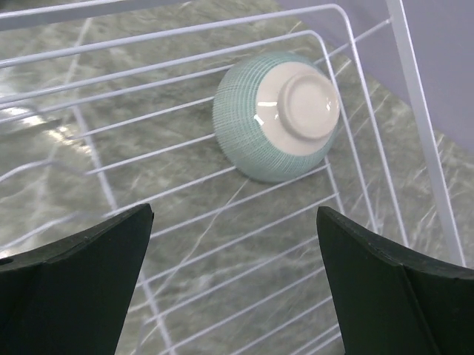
> Is it true that advancing the gripper 3 cm would make its fingertips undershoot the green bowl at pixel (242, 140)?
yes
> To bring the dish rack at pixel (18, 107) to the teal patterned bowl at pixel (275, 110), should the robot move it toward the left or the right side of the image?
right
> Does the gripper's current heading miss the green bowl at pixel (242, 140) by a distance exceeding 1 cm?
yes
